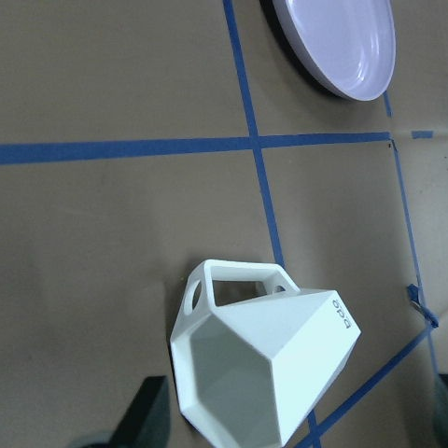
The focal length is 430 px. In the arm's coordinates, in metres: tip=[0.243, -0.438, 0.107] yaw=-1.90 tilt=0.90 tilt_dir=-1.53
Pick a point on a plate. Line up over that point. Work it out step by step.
Plate: pixel (343, 39)
Spot straight below the gripper: (131, 358)
Error right in the image ~ 0.216 m
Error up in the image ~ 0.293 m
Image right, in the arm's axes = (cos(yaw), sin(yaw)) = (cos(-1.90), sin(-1.90)) = (-0.323, -0.946)
Image up, in the arm's axes = (-sin(yaw), cos(yaw)) = (0.946, -0.323)
Move = error right * image right + error up * image up = 0.216 * (-0.323, -0.946) + 0.293 * (0.946, -0.323) = (0.207, -0.299) m
Goal = tip + move = (0.243, -0.438) + (0.207, -0.299) = (0.450, -0.737) m
Length of the move = sqrt(0.207**2 + (-0.299)**2) = 0.364 m
Lined up before moving (within 0.02 m)? 0.364 >= 0.02, so no
